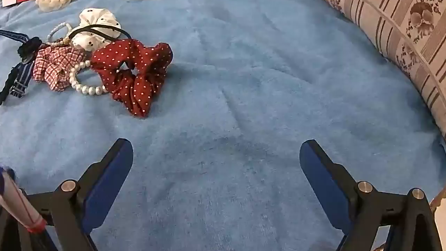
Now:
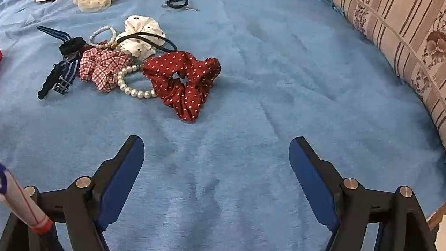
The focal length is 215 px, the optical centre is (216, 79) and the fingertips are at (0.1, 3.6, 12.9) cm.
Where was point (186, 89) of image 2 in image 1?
[135, 80]
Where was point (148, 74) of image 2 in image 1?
[95, 68]
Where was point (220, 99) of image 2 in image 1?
[176, 90]
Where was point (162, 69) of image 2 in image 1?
[108, 61]
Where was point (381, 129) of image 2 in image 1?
[368, 112]
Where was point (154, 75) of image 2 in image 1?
[101, 68]
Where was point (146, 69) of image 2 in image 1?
[94, 63]
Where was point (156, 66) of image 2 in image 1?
[101, 58]
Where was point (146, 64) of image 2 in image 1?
[93, 57]
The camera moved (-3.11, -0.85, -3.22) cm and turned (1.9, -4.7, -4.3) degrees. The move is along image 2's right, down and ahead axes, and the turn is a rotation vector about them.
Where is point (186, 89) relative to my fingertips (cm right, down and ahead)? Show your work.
Match in image 1: (135, 80)
Lens distortion: too large to triangulate
Depth: about 25.2 cm
Right of the camera = (x - centre x) * depth / focal length = (186 - 216) * 25.2 / 215 = -3.5 cm
Down from the camera = (y - centre y) * depth / focal length = (89 - 79) * 25.2 / 215 = 1.2 cm
From the fingertips = (right, down, depth) - fingertips = (-3.5, 1.2, 25.2) - (0.1, 3.6, 12.9) = (-3.6, -2.4, 12.3) cm
Would closing now pinch that exact spot? no
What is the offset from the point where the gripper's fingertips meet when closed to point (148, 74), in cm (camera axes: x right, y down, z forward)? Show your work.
Match in image 1: (95, 68)
Lens distortion: too large to triangulate
Depth: about 25.4 cm
Right of the camera: about -8.4 cm
Down from the camera: about -0.6 cm
From the fingertips = (right, down, depth) - fingertips = (-8.4, -0.6, 25.4) - (0.1, 3.6, 12.9) = (-8.5, -4.2, 12.5) cm
Would closing now pinch that exact spot? no
